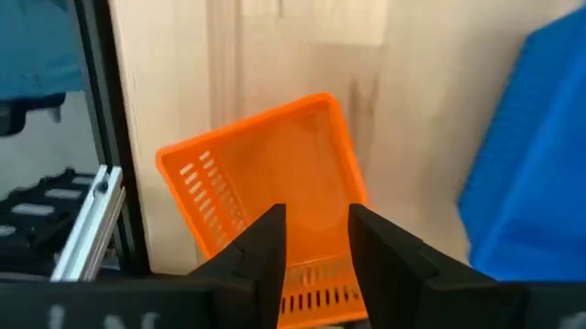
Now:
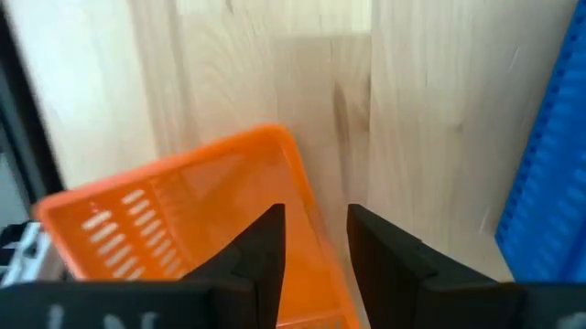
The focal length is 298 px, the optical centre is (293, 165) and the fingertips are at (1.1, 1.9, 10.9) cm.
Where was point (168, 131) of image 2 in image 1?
[221, 106]
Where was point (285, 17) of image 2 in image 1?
[322, 26]
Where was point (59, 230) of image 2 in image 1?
[168, 173]
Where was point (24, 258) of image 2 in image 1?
[95, 194]
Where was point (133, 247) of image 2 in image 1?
[207, 192]
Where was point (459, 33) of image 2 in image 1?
[444, 52]
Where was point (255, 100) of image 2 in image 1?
[291, 85]
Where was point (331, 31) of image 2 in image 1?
[354, 41]
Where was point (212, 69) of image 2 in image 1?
[261, 61]
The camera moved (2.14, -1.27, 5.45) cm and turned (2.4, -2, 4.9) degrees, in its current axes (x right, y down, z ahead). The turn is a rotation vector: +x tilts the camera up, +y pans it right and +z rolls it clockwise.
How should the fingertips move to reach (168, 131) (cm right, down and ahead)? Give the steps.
Same point in image 1: (221, 106)
Lens distortion: small
With the camera's turn undone = (221, 106) rotated by (-2.4, 2, -4.9) degrees = (228, 125)
Parallax in x = 228 − 168 = 60 px
Pixels from centre = 228 − 293 = -65 px
Depth = (focal length × move right − pixels from centre × move ahead) / parallax = (298 × 2.14 − (-65) × 5.45) / 60 = (637.72 − (-354.25)) / 60 = 991.97 / 60 = 16.5 cm
Right of the camera = (x − centre x) × depth / focal length = (168 − 293) × 16.5 / 298 = -6.9 cm
Down from the camera = (y − centre y) × depth / focal length = (131 − 165) × 16.5 / 298 = -1.9 cm
From the fingertips = (right, down, depth) − fingertips = (-6.9, -1.9, 16.5) − (1.1, 1.9, 10.9) = (-8.0, -3.8, 5.6) cm
Would the fingertips close on that exact spot? no
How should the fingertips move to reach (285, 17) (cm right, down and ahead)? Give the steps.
Same point in image 1: (322, 26)
Lens distortion: small
With the camera's turn undone = (322, 26) rotated by (-2.4, 2, -4.9) degrees = (321, 38)
Parallax in x = 321 − 285 = 36 px
Pixels from centre = 321 − 293 = 28 px
Depth = (focal length × move right − pixels from centre × move ahead) / parallax = (298 × 2.14 − 28 × 5.45) / 36 = (637.72 − 152.6) / 36 = 485.12 / 36 = 13.5 cm
Right of the camera = (x − centre x) × depth / focal length = (285 − 293) × 13.5 / 298 = -0.4 cm
Down from the camera = (y − centre y) × depth / focal length = (17 − 165) × 13.5 / 298 = -6.7 cm
From the fingertips = (right, down, depth) − fingertips = (-0.4, -6.7, 13.5) − (1.1, 1.9, 10.9) = (-1.5, -8.6, 2.6) cm
Would the fingertips close on that exact spot? no
